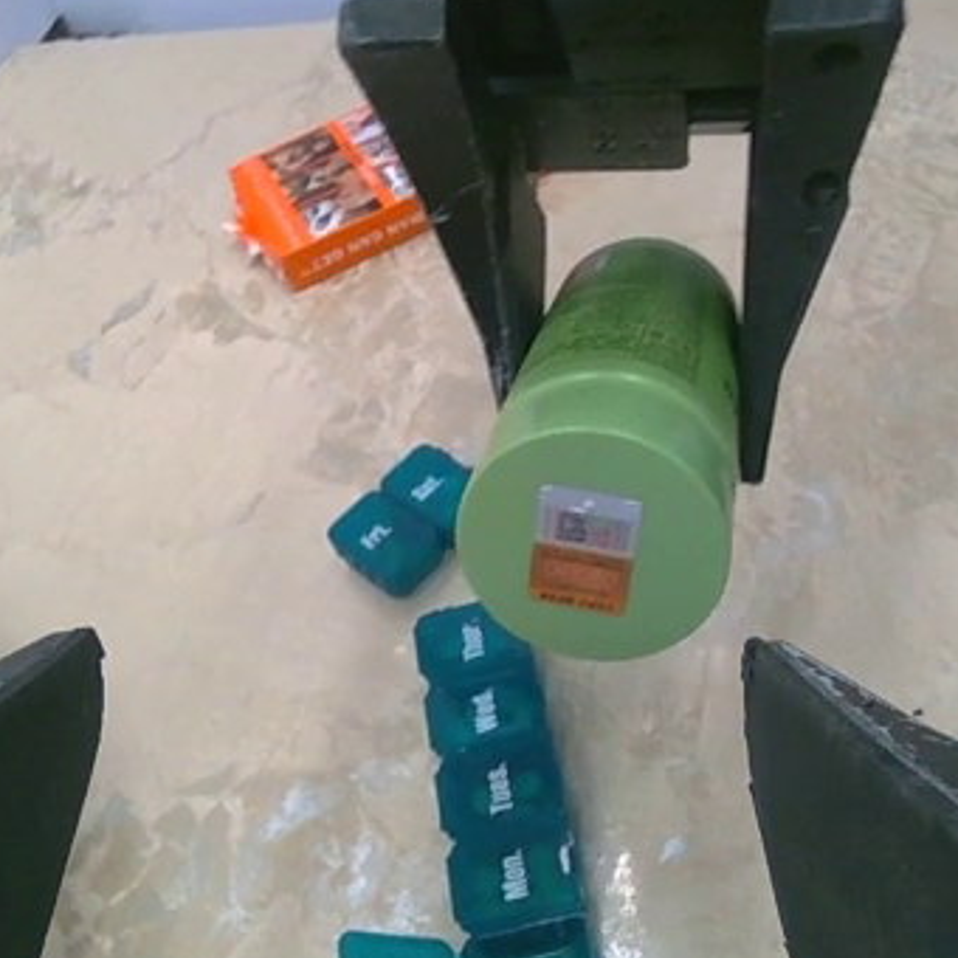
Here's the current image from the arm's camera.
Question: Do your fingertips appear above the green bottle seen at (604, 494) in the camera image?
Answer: No.

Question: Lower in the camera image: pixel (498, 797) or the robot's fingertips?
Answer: Pixel (498, 797).

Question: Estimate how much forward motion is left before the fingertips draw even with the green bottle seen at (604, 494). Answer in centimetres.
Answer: 5 cm.

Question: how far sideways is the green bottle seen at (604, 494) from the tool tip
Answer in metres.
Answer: Right 0.03 m.

